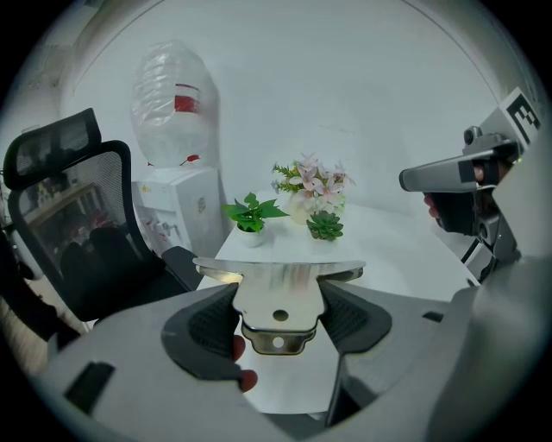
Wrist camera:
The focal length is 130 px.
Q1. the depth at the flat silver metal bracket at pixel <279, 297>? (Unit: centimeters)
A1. Roughly 7.2 cm from the viewpoint.

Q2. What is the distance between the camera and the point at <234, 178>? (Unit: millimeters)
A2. About 597 mm from the camera.

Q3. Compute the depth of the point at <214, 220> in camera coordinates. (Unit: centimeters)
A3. Approximately 62.0 cm.

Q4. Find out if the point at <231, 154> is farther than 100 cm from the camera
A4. No.

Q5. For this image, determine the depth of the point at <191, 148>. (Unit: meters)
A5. 0.419 m.

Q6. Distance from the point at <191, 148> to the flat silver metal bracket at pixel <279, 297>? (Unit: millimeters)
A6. I'd say 581 mm.

